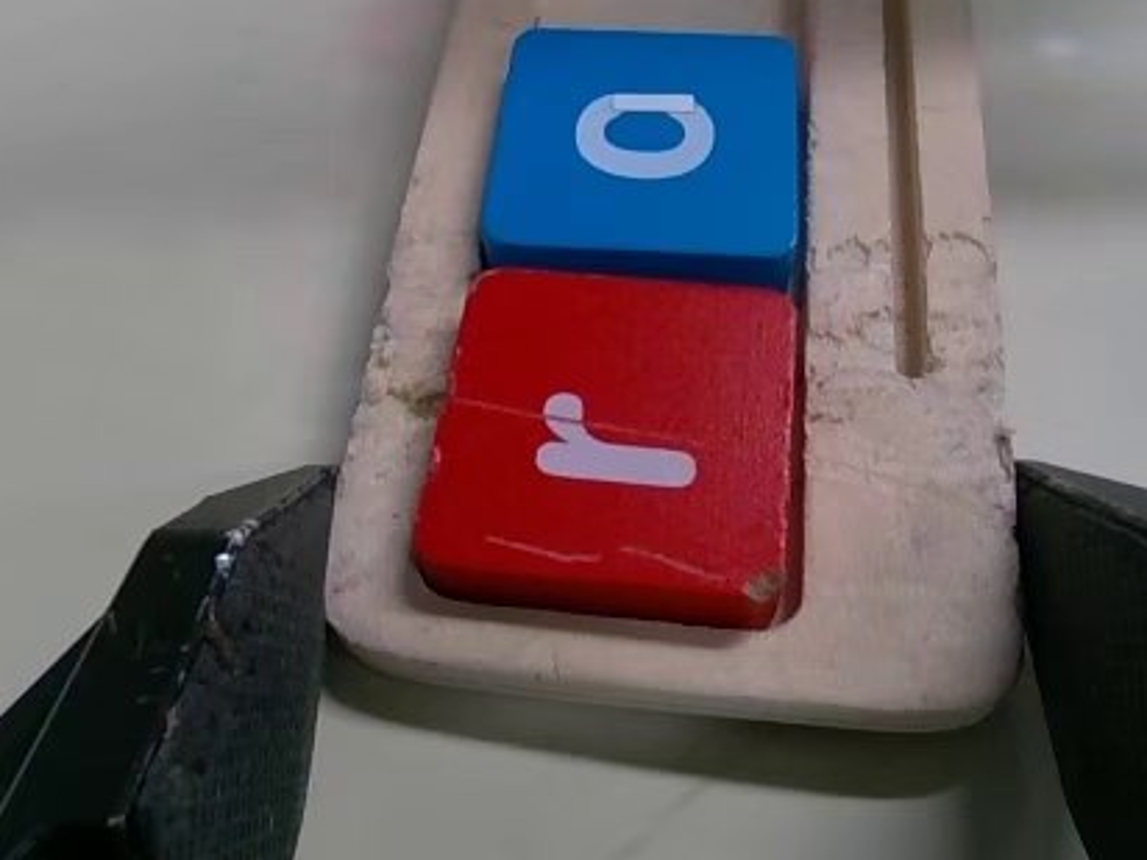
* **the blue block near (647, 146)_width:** 3 cm.
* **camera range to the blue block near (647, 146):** 11 cm.
